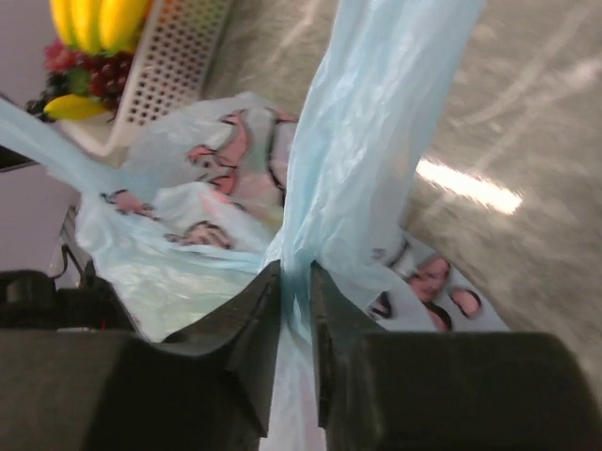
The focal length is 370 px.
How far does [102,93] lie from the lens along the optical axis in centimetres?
51.4

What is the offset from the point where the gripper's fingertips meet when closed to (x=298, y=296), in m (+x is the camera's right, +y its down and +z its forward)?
(0.002, 0.010, -0.006)

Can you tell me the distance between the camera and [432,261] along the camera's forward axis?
0.25 metres

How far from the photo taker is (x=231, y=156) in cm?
27.5

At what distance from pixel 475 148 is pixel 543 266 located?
9.0cm

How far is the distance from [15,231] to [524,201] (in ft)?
2.91

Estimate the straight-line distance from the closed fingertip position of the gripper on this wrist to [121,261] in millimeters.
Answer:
131

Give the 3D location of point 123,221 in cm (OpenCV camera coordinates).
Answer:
(-11.6, -0.2, 23.1)

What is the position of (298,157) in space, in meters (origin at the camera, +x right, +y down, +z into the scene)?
(-0.004, -0.028, 0.154)

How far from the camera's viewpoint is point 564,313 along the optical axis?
214 millimetres

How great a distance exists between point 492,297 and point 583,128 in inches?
4.58

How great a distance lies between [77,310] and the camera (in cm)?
55.2

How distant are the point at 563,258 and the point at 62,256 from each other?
0.84 metres

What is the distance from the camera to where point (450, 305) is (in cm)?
23.6

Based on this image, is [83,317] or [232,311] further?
[83,317]

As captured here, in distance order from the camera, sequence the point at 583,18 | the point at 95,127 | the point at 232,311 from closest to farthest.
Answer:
the point at 232,311 < the point at 583,18 < the point at 95,127

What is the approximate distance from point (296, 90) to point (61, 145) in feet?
0.74

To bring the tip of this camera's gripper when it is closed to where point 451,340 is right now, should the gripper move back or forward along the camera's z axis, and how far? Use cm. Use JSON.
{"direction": "back", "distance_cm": 11.5}

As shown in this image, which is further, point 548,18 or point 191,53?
point 191,53

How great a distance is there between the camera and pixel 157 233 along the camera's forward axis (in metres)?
0.22

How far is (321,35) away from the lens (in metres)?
0.37

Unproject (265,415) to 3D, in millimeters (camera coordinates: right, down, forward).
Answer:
(-12, 54, 104)

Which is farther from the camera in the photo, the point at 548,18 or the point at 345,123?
the point at 548,18

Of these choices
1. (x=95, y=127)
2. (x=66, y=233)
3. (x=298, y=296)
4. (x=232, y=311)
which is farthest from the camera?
(x=66, y=233)

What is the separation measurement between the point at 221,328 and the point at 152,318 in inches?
6.11

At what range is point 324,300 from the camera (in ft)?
0.33

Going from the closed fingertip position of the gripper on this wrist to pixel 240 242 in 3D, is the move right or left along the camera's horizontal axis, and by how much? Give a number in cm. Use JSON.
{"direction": "left", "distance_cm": 3.3}
